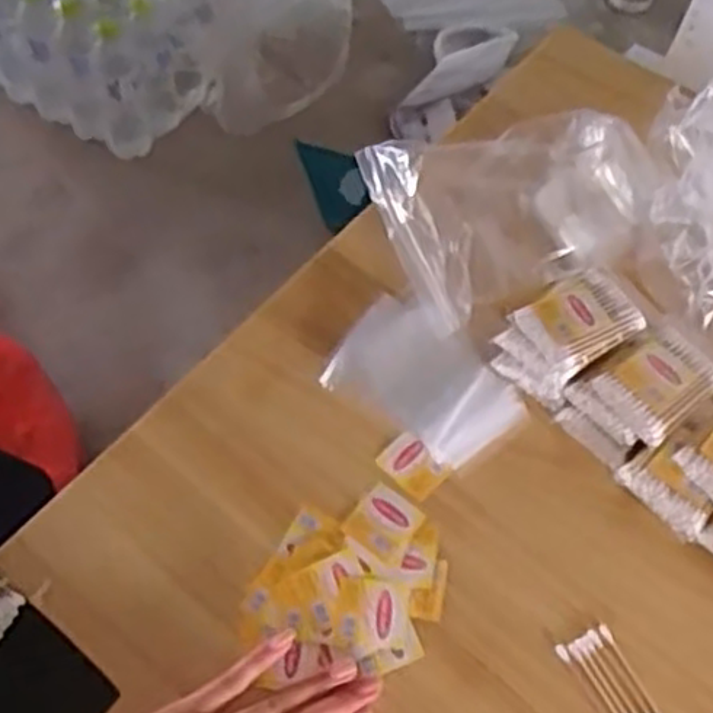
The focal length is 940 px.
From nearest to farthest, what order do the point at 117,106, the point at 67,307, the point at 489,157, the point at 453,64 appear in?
the point at 489,157 < the point at 67,307 < the point at 117,106 < the point at 453,64

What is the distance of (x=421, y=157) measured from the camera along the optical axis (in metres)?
0.757

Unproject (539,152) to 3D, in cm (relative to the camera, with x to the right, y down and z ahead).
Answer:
(14.6, -16.4, 73.9)

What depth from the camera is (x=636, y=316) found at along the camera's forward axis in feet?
2.128

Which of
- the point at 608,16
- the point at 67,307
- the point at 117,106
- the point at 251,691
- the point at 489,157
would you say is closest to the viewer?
the point at 251,691

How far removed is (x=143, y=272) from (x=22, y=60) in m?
0.375

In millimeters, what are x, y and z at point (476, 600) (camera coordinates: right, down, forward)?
(77, 152, 599)

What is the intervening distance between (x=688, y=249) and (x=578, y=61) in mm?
277

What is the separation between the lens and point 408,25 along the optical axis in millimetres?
1637

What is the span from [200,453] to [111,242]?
0.790 meters

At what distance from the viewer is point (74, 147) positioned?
1.447m

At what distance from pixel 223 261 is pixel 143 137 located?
0.232 meters

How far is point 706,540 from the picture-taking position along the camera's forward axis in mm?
596

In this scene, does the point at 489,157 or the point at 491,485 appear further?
the point at 489,157

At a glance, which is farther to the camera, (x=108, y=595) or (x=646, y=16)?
(x=646, y=16)

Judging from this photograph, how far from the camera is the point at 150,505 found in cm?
61.9

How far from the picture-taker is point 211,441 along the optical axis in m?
0.647

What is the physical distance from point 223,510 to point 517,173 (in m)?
0.352

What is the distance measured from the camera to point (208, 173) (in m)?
1.419

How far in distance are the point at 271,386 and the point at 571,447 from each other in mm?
213

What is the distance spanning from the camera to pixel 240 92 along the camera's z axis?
4.888 feet

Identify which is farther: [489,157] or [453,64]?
[453,64]

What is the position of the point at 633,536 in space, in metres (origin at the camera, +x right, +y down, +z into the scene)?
(0.182, 0.117, 0.614)
